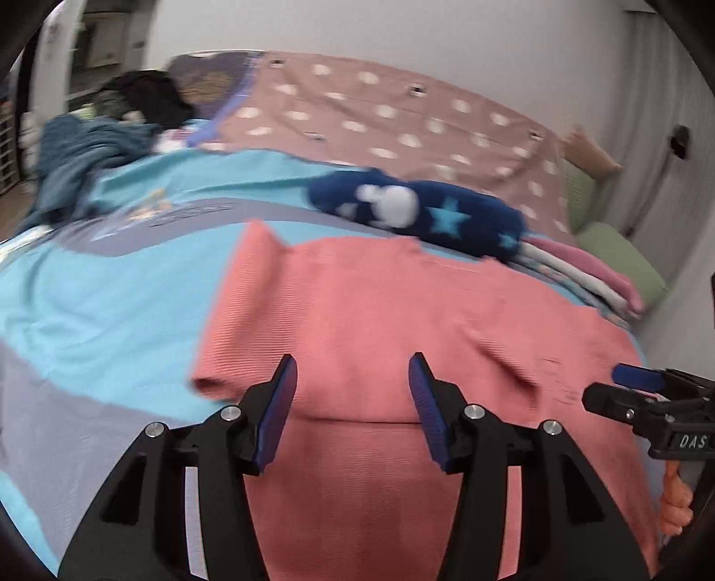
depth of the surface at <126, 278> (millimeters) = 265
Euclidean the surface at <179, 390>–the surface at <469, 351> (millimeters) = 207
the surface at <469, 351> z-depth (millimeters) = 197
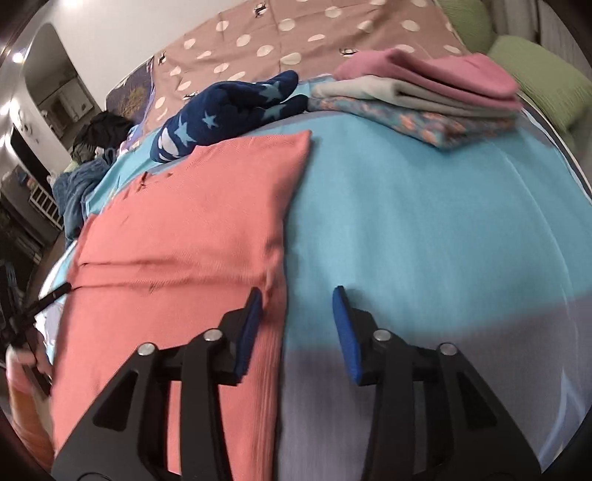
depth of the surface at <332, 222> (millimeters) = 150
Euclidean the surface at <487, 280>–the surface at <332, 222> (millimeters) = 108
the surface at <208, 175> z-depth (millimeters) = 219
